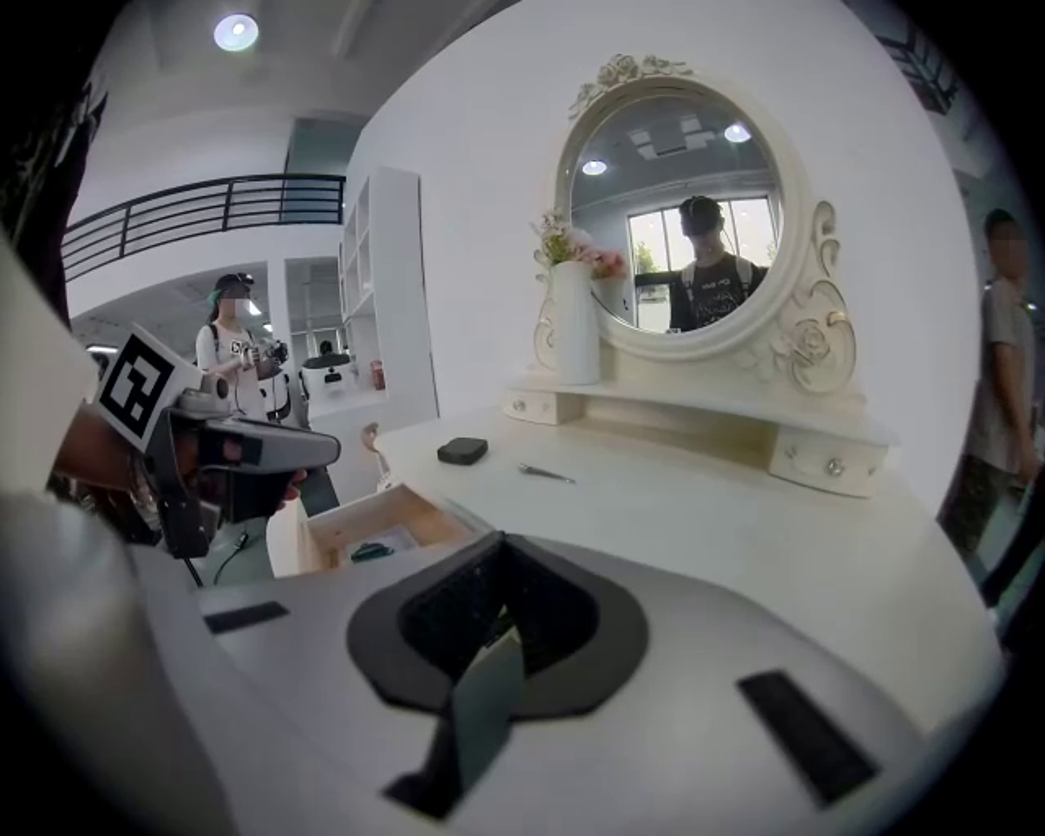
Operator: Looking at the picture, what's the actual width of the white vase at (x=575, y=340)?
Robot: The white vase at (x=575, y=340): about 8.4 centimeters.
